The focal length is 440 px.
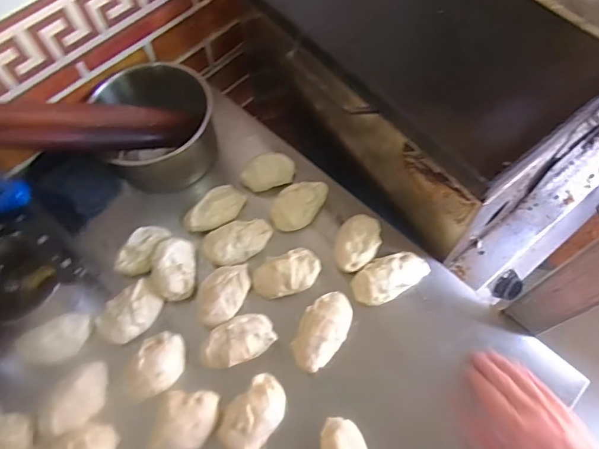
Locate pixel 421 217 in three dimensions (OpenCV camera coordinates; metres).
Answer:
(0.180, -0.010, 0.653)

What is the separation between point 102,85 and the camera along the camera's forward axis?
67.0cm

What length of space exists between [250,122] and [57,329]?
18.23 inches

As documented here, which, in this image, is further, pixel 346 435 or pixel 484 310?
pixel 484 310

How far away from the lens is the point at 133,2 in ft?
2.162

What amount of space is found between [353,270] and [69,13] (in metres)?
0.522

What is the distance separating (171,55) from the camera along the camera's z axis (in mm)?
767

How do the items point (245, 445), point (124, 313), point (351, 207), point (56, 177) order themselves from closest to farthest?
point (245, 445) < point (124, 313) < point (56, 177) < point (351, 207)

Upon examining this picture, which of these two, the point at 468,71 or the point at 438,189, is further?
the point at 468,71

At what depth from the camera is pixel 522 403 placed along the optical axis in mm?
500

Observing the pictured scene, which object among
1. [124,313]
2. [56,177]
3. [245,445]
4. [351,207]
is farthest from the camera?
[351,207]

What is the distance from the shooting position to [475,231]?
0.718m

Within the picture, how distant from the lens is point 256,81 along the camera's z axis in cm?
85.8

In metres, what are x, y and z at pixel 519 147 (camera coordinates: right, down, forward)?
(0.270, -0.095, 0.544)

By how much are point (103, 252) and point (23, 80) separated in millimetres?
265

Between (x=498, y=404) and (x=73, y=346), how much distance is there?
0.545 m

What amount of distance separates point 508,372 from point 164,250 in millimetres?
486

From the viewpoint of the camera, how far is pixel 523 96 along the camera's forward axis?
1.868ft

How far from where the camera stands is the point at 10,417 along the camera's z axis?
0.557 meters

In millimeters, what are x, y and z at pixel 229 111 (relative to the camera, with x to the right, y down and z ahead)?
(-126, -204, 799)

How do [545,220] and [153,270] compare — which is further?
[545,220]

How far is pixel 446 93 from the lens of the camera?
685 millimetres

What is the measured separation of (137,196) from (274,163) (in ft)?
0.812
